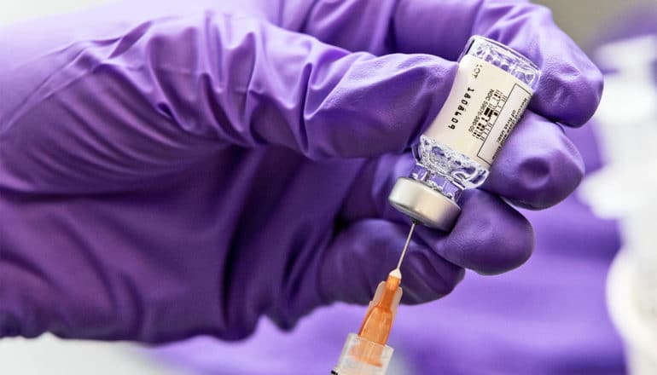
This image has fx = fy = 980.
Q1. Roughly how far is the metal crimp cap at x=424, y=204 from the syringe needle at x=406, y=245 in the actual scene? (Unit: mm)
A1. 10

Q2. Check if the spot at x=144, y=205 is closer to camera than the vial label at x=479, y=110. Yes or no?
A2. no

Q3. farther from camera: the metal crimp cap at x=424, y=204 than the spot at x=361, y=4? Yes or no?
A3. no

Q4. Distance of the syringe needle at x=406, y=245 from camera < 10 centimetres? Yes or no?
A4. no

